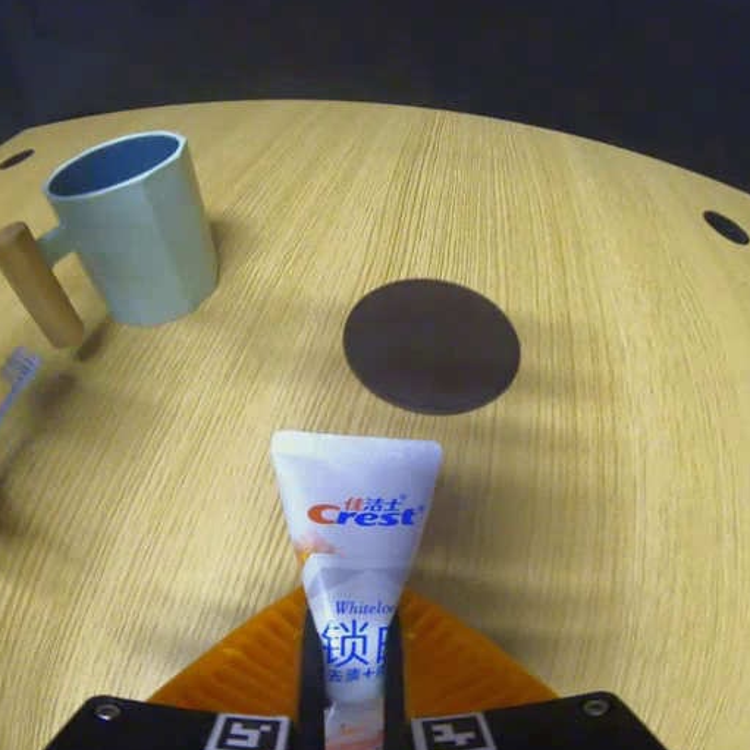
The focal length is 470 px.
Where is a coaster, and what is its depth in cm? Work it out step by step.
Location: (430, 347)
Edges: (344, 347), (520, 347)
Size in the image = 520 − 344 = 176 px
Real size ≈ 8.5 cm
Distance from the camera = focal length × real size / size in the image = 470 × 8.5 / 176 = 22.7 cm
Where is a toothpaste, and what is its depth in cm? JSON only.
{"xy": [355, 543], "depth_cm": 11.7}
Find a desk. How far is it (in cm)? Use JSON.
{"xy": [649, 470], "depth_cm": 17.8}
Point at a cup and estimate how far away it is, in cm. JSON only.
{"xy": [132, 228], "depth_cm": 18.0}
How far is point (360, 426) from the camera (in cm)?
19.5
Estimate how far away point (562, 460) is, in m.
0.183
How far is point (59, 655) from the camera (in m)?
0.136
